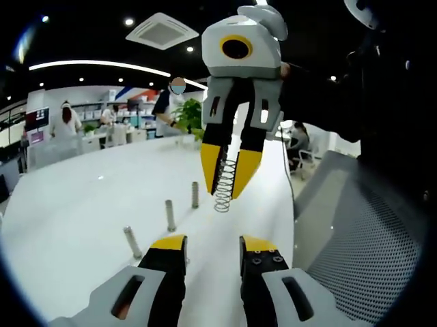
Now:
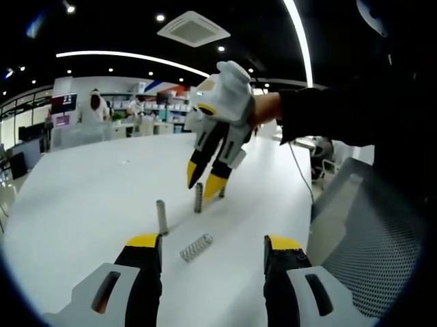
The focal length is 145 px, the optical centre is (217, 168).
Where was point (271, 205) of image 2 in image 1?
[250, 208]
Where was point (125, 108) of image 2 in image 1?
[97, 118]
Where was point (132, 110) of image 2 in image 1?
[106, 119]
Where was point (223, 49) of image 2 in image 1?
[192, 49]
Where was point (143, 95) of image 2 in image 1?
[113, 102]
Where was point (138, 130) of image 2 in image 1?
[111, 140]
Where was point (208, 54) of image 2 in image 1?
[177, 56]
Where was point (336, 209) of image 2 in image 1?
[320, 204]
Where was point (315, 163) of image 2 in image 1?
[292, 155]
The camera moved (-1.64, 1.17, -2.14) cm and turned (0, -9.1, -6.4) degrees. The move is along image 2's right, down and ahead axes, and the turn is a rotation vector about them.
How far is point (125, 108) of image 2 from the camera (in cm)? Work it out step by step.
Same point in image 1: (97, 118)
Lens distortion: too large to triangulate
Depth by eye ≈ 334.8 cm
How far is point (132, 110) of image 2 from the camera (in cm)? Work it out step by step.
Same point in image 1: (106, 119)
Lens distortion: too large to triangulate
Depth by eye ≈ 320.0 cm
